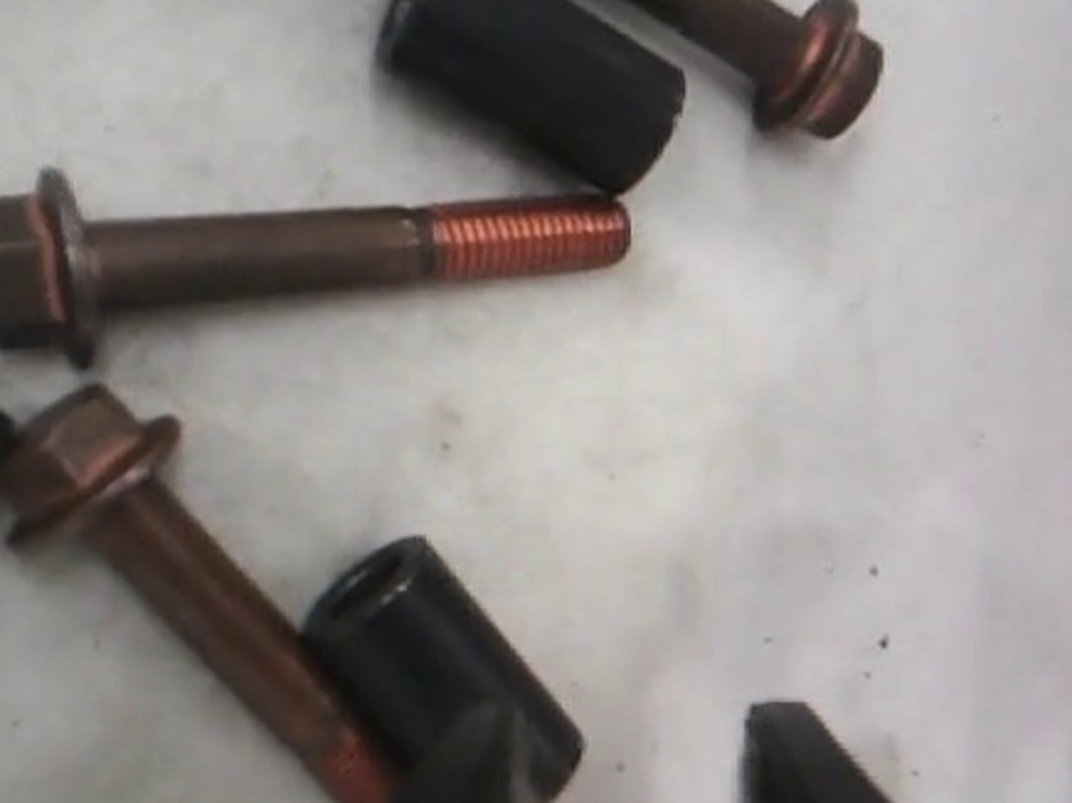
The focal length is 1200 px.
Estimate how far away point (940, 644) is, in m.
0.194
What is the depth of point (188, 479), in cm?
14.0
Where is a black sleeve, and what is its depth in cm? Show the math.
Position in the image: (437, 663)
Opposite edges: (381, 740), (503, 641)
Size in the image = sqrt((503 - 381)^2 + (740 - 641)^2) = 157 px
True size ≈ 1.8 cm
Distance from the camera = focal length * true size / size in the image = 1200 * 1.8 / 157 = 13.8 cm
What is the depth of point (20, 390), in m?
0.132
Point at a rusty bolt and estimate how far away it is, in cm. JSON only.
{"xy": [190, 572], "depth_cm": 13.0}
